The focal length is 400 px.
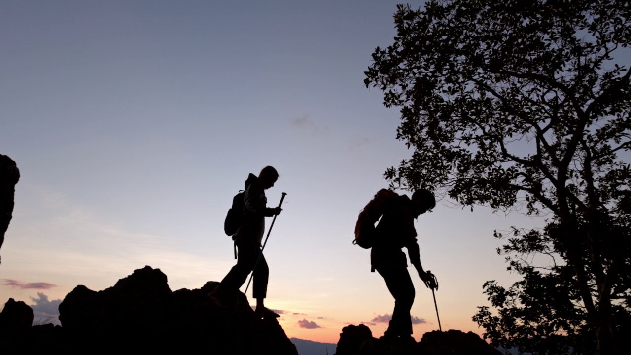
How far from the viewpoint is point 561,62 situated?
38.5ft

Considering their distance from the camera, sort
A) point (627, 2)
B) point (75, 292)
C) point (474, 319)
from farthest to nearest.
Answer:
1. point (474, 319)
2. point (627, 2)
3. point (75, 292)

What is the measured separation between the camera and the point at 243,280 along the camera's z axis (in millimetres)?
5949

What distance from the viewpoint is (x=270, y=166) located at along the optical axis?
6.55 meters

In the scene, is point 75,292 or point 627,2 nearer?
point 75,292

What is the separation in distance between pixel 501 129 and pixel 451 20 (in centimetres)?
376

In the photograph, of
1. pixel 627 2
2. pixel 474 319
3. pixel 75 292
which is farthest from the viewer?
pixel 474 319

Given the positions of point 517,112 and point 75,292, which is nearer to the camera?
point 75,292

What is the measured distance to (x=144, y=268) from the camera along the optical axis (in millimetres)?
5527

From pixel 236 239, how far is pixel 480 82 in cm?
951

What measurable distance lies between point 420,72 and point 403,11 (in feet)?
5.73

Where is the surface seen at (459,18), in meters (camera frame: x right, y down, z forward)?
(4.06, -4.47, 11.27)

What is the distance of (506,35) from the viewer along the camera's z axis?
11.5 metres

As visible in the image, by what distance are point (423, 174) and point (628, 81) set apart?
6.01 meters

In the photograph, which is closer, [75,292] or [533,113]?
[75,292]

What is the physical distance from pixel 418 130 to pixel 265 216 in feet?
24.8

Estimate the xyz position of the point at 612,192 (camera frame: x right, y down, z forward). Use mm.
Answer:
(9478, 465, 12805)

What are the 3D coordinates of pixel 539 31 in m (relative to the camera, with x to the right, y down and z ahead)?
(6.33, -4.14, 11.34)

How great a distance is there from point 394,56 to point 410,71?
0.62 meters

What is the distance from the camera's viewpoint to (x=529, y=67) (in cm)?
1198

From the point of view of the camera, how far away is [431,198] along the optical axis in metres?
6.13

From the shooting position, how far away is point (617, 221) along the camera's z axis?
39.2 feet

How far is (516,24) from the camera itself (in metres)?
11.3
